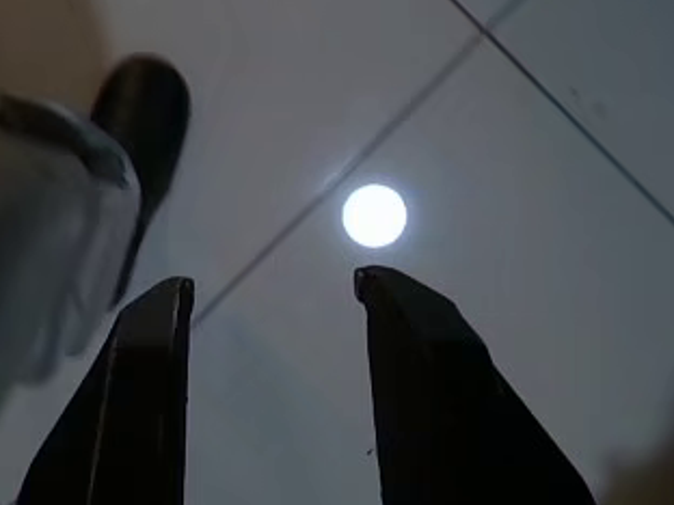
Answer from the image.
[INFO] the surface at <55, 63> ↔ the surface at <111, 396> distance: 54.9 centimetres
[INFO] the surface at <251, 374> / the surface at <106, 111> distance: 22.1 centimetres
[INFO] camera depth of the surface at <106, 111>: 58.1 centimetres
